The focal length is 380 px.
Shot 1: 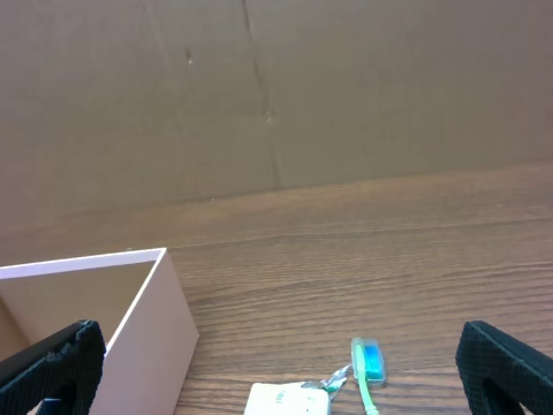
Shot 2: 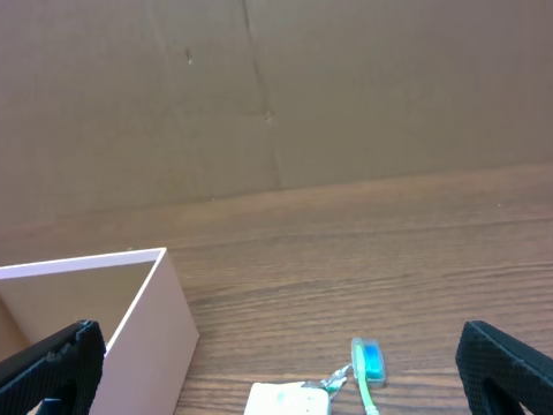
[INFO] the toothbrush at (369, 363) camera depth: 28.7 cm
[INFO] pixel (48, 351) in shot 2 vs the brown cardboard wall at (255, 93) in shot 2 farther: the brown cardboard wall at (255, 93) in shot 2
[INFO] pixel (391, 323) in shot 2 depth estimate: 33.5 cm
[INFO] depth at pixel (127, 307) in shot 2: 35.1 cm
